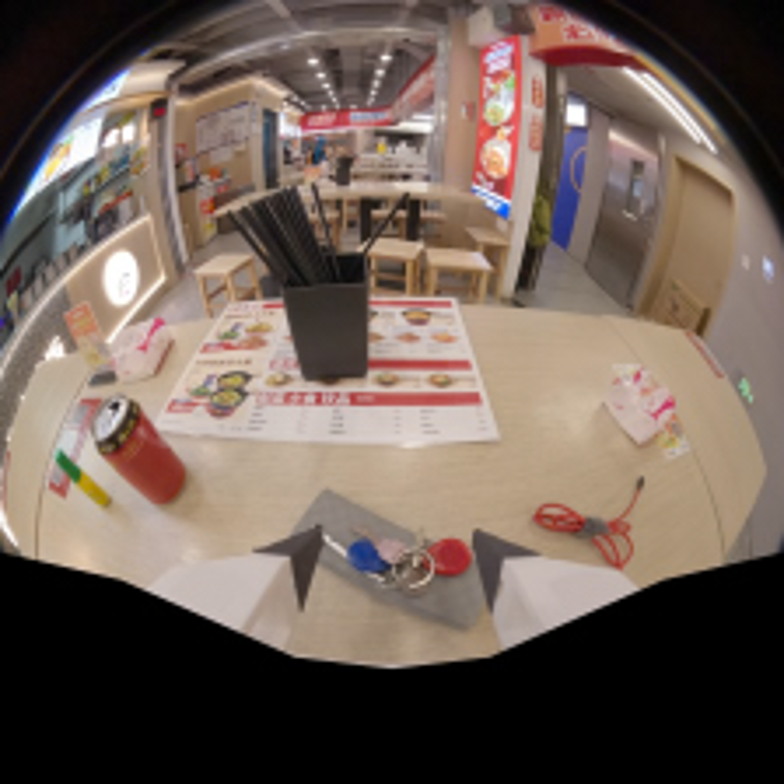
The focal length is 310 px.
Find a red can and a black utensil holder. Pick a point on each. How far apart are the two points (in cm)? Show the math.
Red can: at (141, 446), depth ≈ 19.2 cm
Black utensil holder: at (330, 323), depth ≈ 30.5 cm
Gap across the image ≈ 19.1 cm
Depth gap = 30.5 − 19.2 = 11.3 cm
Straight-line distance = √(gap across the image² + depth gap²) = √(19.1² + 11.3²) = 22.2 cm
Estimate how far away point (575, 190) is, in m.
2.532
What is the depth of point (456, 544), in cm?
19.9
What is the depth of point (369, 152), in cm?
389.6
